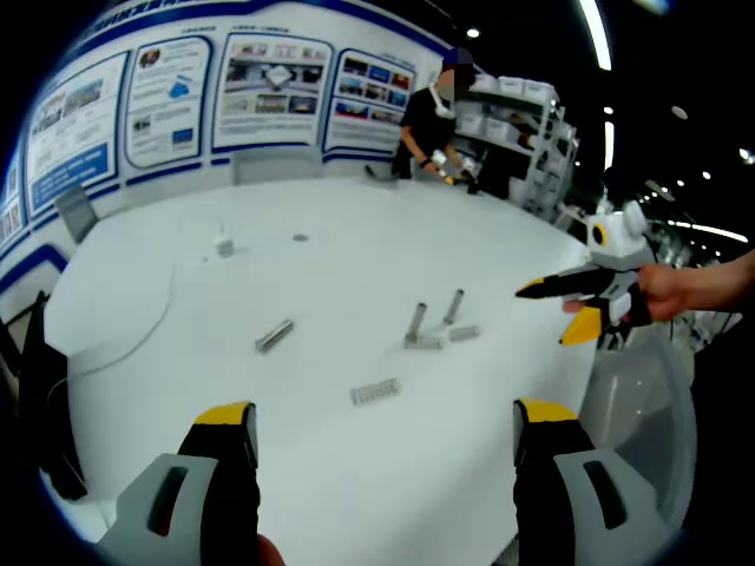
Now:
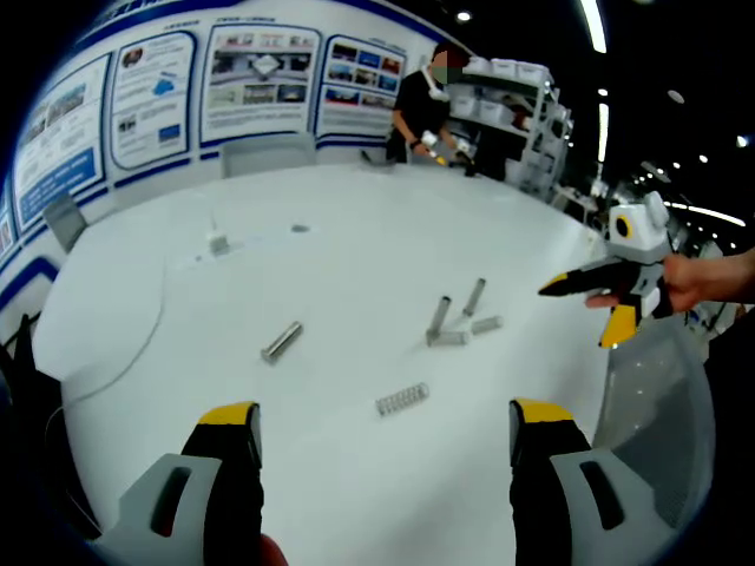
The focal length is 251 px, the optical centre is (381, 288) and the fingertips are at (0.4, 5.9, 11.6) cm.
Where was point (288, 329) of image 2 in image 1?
[281, 325]
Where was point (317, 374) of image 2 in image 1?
[303, 365]
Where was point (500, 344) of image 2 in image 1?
[477, 351]
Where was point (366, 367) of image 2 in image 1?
[346, 362]
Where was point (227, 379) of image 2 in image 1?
[223, 365]
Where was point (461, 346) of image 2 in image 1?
[438, 350]
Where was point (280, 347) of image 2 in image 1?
[272, 339]
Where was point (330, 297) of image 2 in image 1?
[322, 300]
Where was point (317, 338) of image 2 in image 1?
[307, 334]
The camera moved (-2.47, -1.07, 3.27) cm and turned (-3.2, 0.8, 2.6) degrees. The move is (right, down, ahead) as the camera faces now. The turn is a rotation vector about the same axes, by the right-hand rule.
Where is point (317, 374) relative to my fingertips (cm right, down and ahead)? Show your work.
Same point in image 1: (303, 365)
Lens distortion: small
Without the rotation = (303, 365) rotated by (3.2, -0.8, -2.6) degrees = (304, 354)
Shift in y = 354 − 374 = -20 px
Pixels from centre = 354 − 288 = 66 px
Depth = (focal length × move down − pixels from centre × move ahead) ÷ shift = (251 × (-1.07) − 66 × 3.27) ÷ (-20) = (-268.57 − 215.82) ÷ (-20) = -484.39 ÷ (-20) = 24.2 cm
Right of the camera ≈ -6.6 cm
Down from the camera ≈ 8.8 cm
From the fingertips = (right, down, depth) − fingertips = (-6.6, 8.8, 24.2) − (0.4, 5.9, 11.6) = (-7.0, 2.9, 12.6) cm
Would the fingertips close on that exact spot? no
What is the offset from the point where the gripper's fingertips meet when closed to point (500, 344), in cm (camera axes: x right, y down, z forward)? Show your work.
Same point in image 1: (477, 351)
Lens distortion: too large to triangulate
Estimated depth ≈ 30.0 cm
Right of the camera ≈ 15.8 cm
Down from the camera ≈ 7.4 cm
From the fingertips = (right, down, depth) − fingertips = (15.8, 7.4, 30.0) − (0.4, 5.9, 11.6) = (15.4, 1.5, 18.4) cm
Would the fingertips close on that exact spot? no
